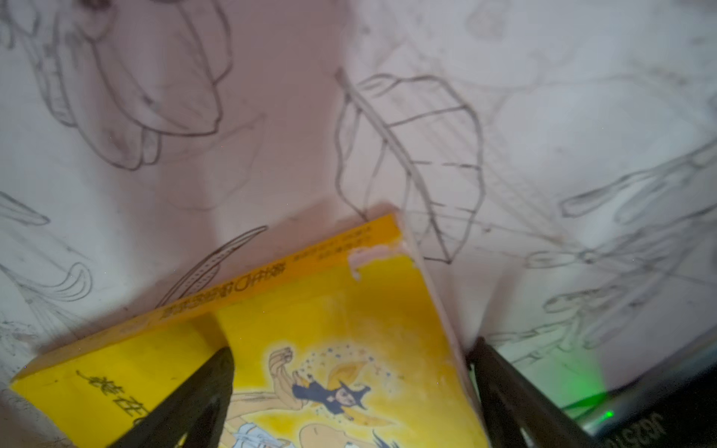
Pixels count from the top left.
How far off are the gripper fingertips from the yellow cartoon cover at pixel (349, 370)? 8 millimeters
